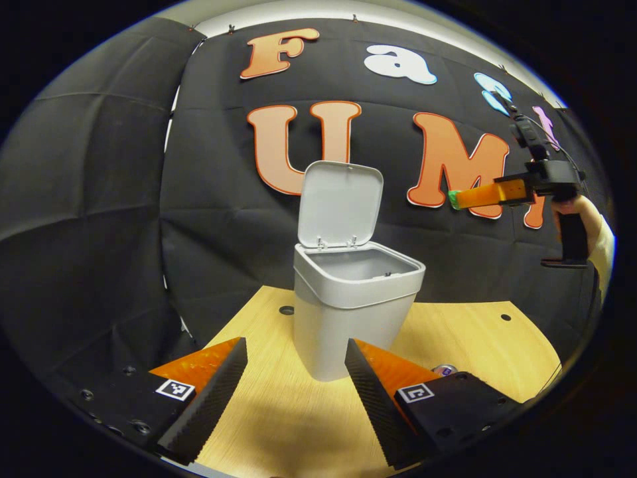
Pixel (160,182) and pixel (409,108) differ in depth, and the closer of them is pixel (409,108).
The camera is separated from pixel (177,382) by 6cm.
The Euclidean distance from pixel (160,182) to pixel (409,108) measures 82cm.
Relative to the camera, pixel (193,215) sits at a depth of 59cm.
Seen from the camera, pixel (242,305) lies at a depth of 76cm.
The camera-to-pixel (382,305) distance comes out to 33cm.
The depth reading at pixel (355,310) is 31cm.
